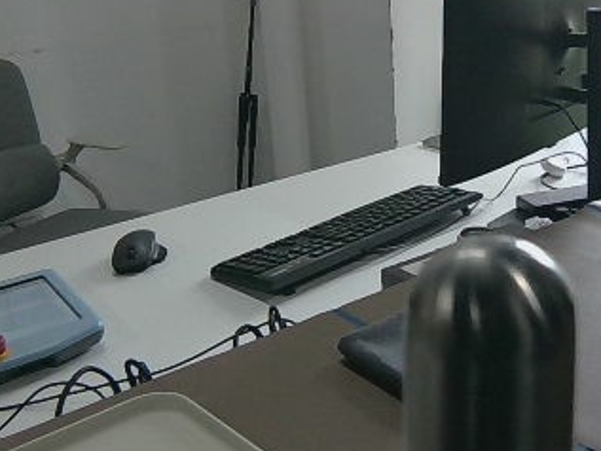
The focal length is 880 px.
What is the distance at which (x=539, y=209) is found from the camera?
1348mm

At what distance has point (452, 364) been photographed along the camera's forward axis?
0.349 ft

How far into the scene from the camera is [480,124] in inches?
44.74

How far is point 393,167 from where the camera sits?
1.684m

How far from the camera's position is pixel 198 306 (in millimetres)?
1177

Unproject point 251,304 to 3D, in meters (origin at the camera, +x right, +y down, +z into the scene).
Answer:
(-0.062, 0.102, 1.166)

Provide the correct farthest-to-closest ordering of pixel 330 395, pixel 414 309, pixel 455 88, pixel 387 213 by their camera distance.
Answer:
pixel 387 213
pixel 455 88
pixel 330 395
pixel 414 309

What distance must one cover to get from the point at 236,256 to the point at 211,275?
0.043m

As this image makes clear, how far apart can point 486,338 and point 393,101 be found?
248.0cm

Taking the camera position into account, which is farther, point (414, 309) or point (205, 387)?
point (205, 387)

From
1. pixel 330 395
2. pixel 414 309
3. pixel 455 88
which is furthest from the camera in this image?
pixel 455 88

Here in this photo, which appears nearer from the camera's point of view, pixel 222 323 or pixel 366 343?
pixel 366 343

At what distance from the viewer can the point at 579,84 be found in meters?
1.297

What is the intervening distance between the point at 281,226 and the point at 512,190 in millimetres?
403

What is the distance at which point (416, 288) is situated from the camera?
11.5cm

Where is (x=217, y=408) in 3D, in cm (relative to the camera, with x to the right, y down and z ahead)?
(-6.7, 15.0, 74.4)

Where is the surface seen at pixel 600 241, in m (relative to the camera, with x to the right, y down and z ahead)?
(0.349, 0.020, 0.998)

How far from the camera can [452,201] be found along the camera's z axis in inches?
54.92

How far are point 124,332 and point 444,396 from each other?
1.049 metres

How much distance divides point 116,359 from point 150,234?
0.331m

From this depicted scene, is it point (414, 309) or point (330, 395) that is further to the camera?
point (330, 395)

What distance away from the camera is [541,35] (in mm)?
1190

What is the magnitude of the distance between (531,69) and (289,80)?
172.7 centimetres
